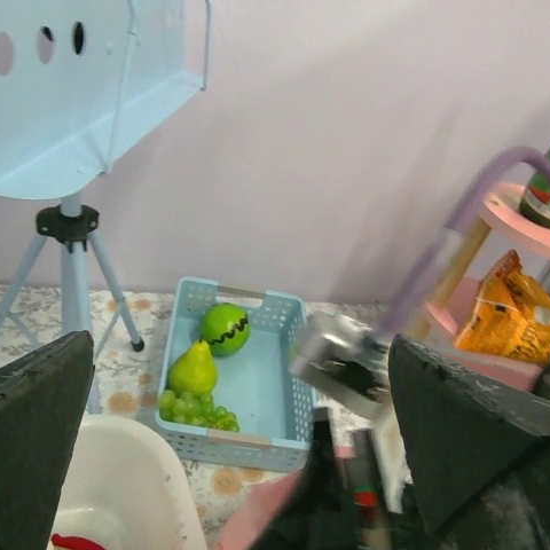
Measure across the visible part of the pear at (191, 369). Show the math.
Real size ≈ 6.3 cm
Edges: (180, 357), (211, 390)
Size in the image = sqrt((211 - 180)^2 + (390 - 357)^2) = 45 px
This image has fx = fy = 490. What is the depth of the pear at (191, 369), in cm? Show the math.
Distance from the camera = focal length * real size / size in the image = 490 * 6.3 / 45 = 68.6 cm
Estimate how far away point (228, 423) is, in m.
0.65
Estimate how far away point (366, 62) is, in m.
0.69
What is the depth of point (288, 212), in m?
0.83
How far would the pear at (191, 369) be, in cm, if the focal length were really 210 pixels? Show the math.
Distance from the camera = focal length * real size / size in the image = 210 * 6.3 / 45 = 29.4 cm
